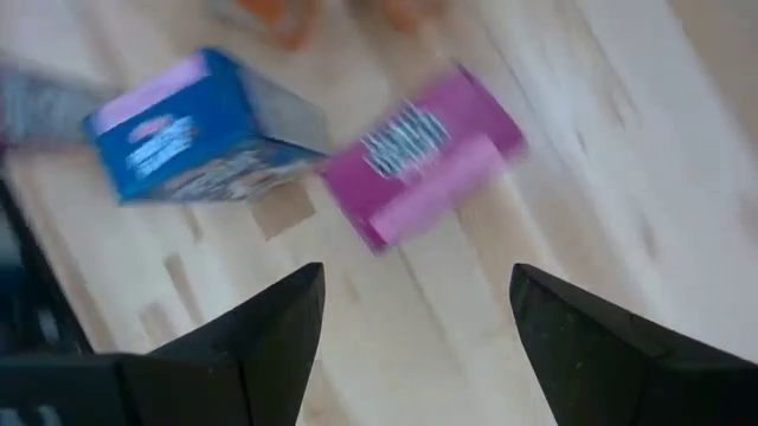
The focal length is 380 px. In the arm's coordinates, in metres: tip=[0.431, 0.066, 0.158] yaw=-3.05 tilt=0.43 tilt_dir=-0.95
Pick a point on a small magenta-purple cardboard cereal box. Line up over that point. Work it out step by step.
Small magenta-purple cardboard cereal box: at (443, 143)
Spot straight below the gripper: (451, 243)
Gap right in the picture ≈ 0.004 m
Gap up in the picture ≈ 0.045 m
Picture right, in the arm's axes = (cos(yaw), sin(yaw)) = (cos(-3.05), sin(-3.05)) = (-0.996, -0.091)
Picture up, in the arm's axes = (-sin(yaw), cos(yaw)) = (0.091, -0.996)
Move = gap right · picture right + gap up · picture up = 0.004 · (-0.996, -0.091) + 0.045 · (0.091, -0.996) = (0.000, -0.045) m
Goal = tip + move = (0.431, 0.066) + (0.000, -0.045) = (0.431, 0.021) m
Distance to move = √(0.000² + (-0.045)²) = 0.045 m
Lined up before moving (within 0.02 m)? 0.045 ≥ 0.02, so no
